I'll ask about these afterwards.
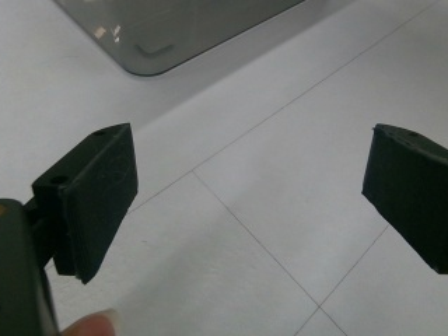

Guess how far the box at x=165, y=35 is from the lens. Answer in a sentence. The distance between the lens and the box at x=165, y=35 is 22.7 cm.
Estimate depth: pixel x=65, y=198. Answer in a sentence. The distance between the lens and pixel x=65, y=198 is 6.9 cm.
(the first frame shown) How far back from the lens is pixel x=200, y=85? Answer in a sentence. The depth of pixel x=200, y=85 is 20.5 cm.
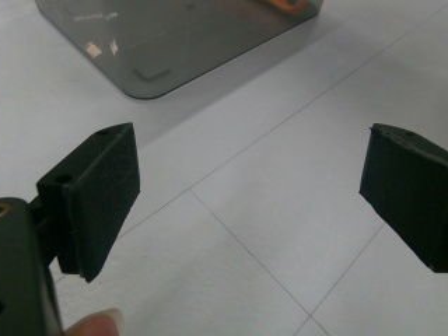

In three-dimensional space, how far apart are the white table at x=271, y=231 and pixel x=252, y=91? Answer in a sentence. The white table at x=271, y=231 and pixel x=252, y=91 are 11.5 cm apart.
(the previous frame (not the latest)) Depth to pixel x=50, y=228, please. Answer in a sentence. Pixel x=50, y=228 has a depth from the camera of 7.3 cm.
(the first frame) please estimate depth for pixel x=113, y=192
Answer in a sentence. The camera is separated from pixel x=113, y=192 by 8.8 cm.
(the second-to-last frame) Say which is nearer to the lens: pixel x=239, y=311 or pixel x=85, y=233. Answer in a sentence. For pixel x=239, y=311 versus pixel x=85, y=233, closer to the camera is pixel x=85, y=233.
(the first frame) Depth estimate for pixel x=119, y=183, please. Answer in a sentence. Pixel x=119, y=183 is at a depth of 9.2 cm.
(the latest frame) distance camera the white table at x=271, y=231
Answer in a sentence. Relative to the camera, the white table at x=271, y=231 sits at a depth of 17.1 cm.
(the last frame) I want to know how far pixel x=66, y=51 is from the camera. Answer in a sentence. Relative to the camera, pixel x=66, y=51 sits at a depth of 24.3 cm.
